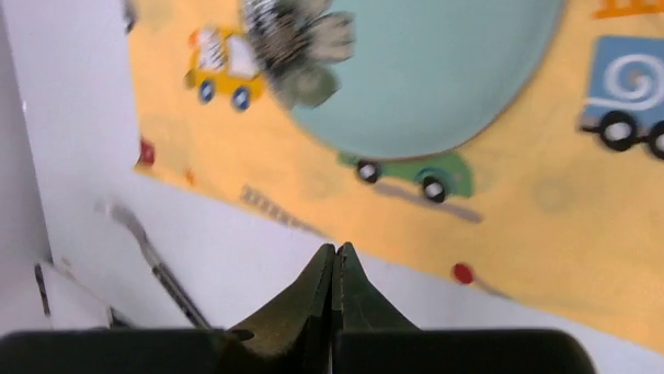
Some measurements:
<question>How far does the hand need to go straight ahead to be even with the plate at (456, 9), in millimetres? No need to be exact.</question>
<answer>The forward offset of the plate from the gripper's fingertips along the approach axis is 134 mm.</answer>
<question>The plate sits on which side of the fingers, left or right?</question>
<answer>The side of the gripper that the plate is on is the right.</answer>
